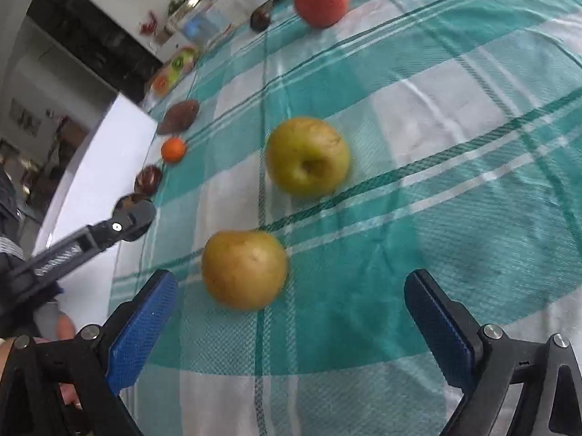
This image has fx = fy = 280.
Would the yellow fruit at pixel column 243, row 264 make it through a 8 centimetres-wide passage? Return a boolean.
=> true
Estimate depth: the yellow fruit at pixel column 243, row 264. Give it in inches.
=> roughly 5.3 inches
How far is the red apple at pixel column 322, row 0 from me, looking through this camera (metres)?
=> roughly 0.261 metres
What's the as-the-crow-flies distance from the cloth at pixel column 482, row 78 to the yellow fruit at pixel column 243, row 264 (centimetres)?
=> roughly 18.8 centimetres
